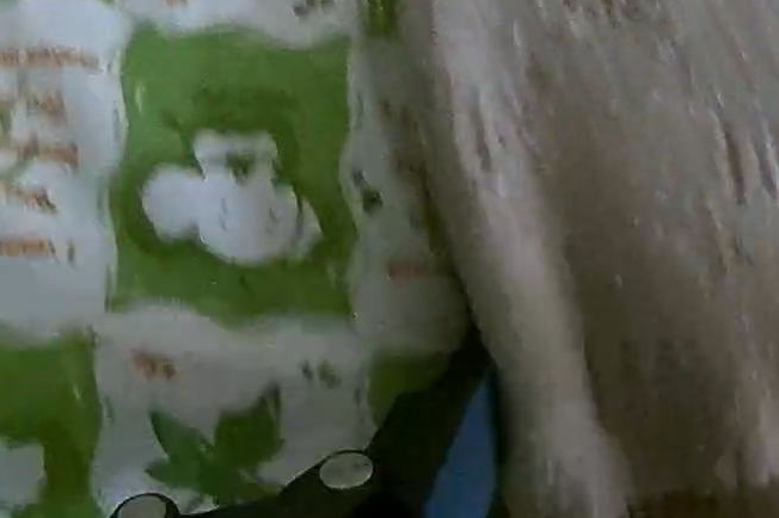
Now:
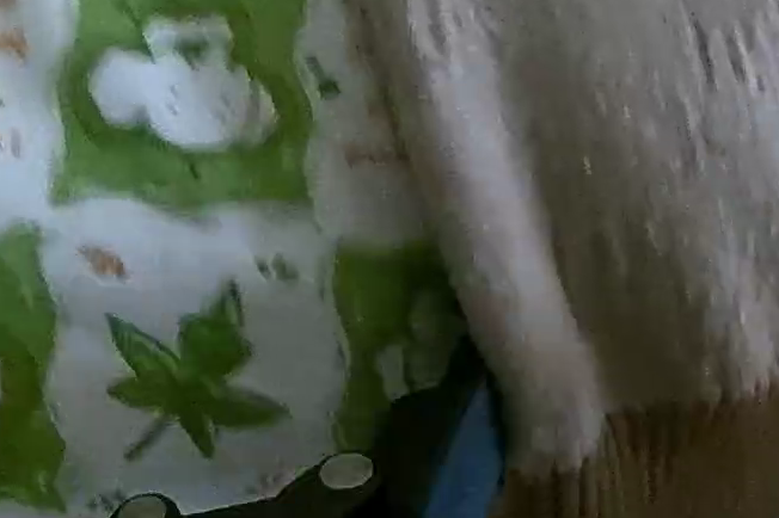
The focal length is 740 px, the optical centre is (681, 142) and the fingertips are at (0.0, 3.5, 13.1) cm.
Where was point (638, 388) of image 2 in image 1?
[658, 480]
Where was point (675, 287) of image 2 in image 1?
[697, 387]
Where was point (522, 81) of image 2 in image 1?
[559, 198]
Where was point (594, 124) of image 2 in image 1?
[626, 238]
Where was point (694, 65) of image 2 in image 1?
[725, 176]
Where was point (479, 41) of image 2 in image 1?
[520, 158]
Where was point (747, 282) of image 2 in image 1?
[767, 381]
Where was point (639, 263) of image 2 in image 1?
[664, 367]
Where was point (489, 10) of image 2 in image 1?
[528, 127]
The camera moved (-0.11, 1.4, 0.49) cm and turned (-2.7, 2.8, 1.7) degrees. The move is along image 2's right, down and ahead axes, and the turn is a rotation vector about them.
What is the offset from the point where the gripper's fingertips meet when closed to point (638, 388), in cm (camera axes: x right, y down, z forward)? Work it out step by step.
Match in image 1: (658, 480)
Lens distortion: too large to triangulate
Depth by eye: about 12.1 cm
Right of the camera: about -0.7 cm
Down from the camera: about 4.2 cm
From the fingertips = (right, down, depth) - fingertips = (-0.7, 4.2, 12.1) - (0.0, 3.5, 13.1) = (-0.7, 0.7, -1.0) cm
Is that point where the fingertips would close? yes
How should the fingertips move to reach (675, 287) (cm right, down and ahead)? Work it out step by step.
Match in image 1: (697, 387)
Lens distortion: too large to triangulate
Depth by eye: about 12.4 cm
Right of the camera = (x - centre x) * depth / focal length = (675 - 681) * 12.4 / 740 = -0.1 cm
Down from the camera = (y - centre y) * depth / focal length = (287 - 142) * 12.4 / 740 = 2.4 cm
From the fingertips = (right, down, depth) - fingertips = (-0.1, 2.4, 12.4) - (0.0, 3.5, 13.1) = (-0.1, -1.1, -0.7) cm
Is that point where the fingertips would close? maybe
